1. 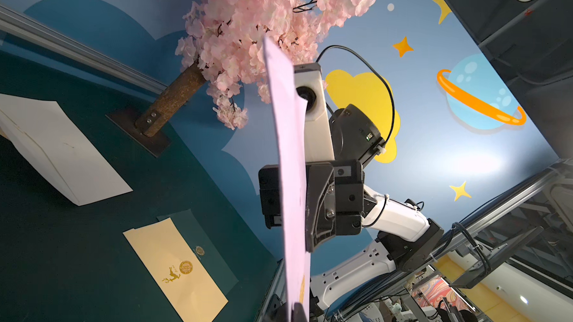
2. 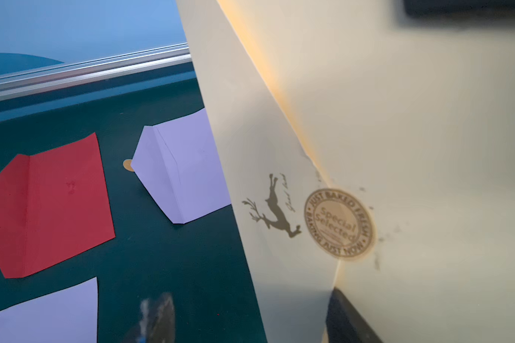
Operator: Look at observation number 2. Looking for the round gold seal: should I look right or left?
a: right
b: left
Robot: a
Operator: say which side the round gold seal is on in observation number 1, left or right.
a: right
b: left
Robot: b
